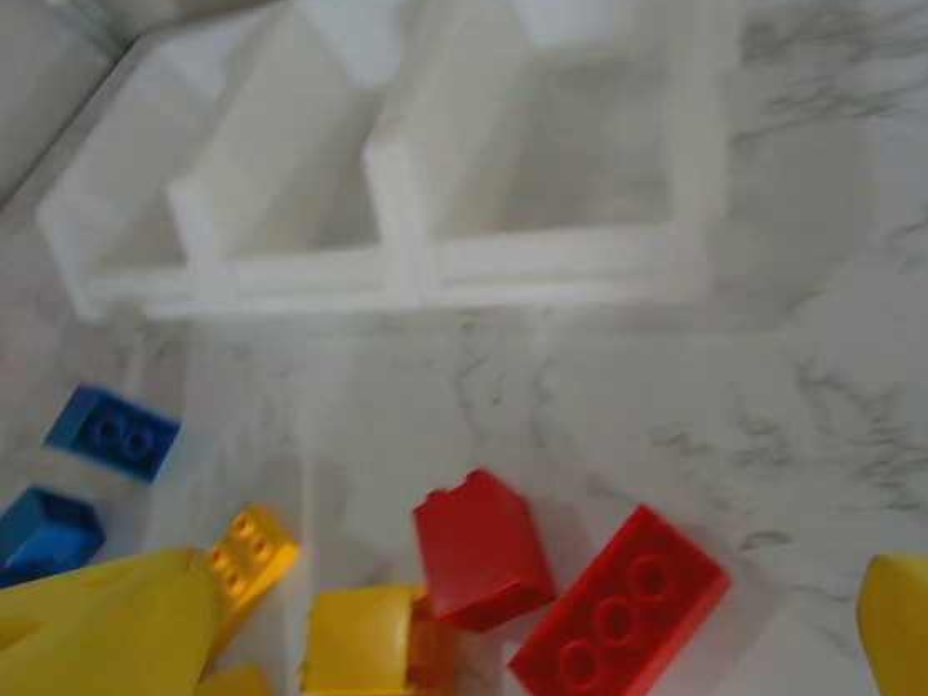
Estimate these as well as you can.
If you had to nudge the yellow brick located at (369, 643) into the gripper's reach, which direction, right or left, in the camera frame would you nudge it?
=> right
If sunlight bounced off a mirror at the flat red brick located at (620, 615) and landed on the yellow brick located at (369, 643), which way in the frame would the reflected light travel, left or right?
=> left
